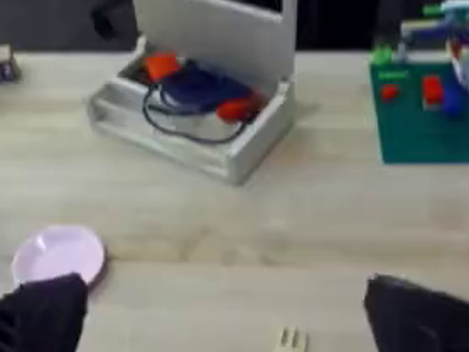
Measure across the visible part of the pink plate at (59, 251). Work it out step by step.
Real span ≈ 8.0 cm
Opposite edges: (14, 254), (105, 256)
Span in pixels = √((105 - 14)² + (256 - 254)²) = 91 px
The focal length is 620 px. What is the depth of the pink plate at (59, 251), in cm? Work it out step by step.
Depth = focal length × real span / span in pixels = 620 × 8.0 / 91 = 54.5 cm
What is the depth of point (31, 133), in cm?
65.4
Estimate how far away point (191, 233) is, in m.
0.552
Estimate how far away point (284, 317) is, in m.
0.491
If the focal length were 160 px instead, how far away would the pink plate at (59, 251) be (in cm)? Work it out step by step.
Depth = focal length × real span / span in pixels = 160 × 8.0 / 91 = 14.1 cm
